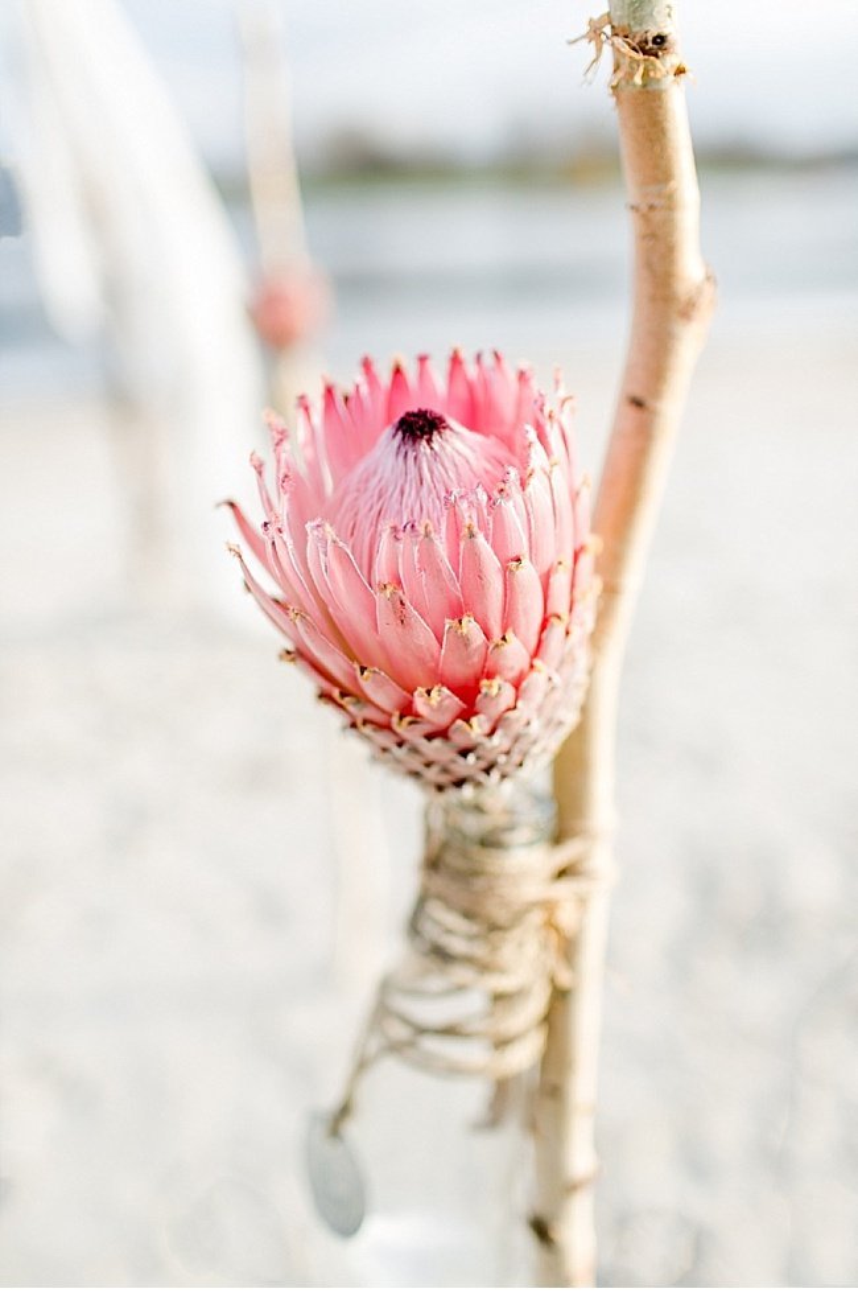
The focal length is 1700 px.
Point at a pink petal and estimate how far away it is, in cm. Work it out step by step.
Position in the image: (342, 589)
Endpoints: (314, 522), (370, 661)
Apparent size = √((370 − 314)² + (661 − 522)²) = 150 px
Real size ≈ 3.0 cm
Depth = focal length × real size / apparent size = 1700 × 3.0 / 150 = 34.0 cm
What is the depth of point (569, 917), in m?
0.424
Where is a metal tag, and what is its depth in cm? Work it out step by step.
Position in the image: (334, 1177)
Endpoints: (317, 1115), (350, 1236)
Apparent size = √((350 − 317)² + (1236 − 1115)²) = 125 px
Real size ≈ 3.4 cm
Depth = focal length × real size / apparent size = 1700 × 3.4 / 125 = 46.2 cm
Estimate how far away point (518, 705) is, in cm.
35.5
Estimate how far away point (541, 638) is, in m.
0.354
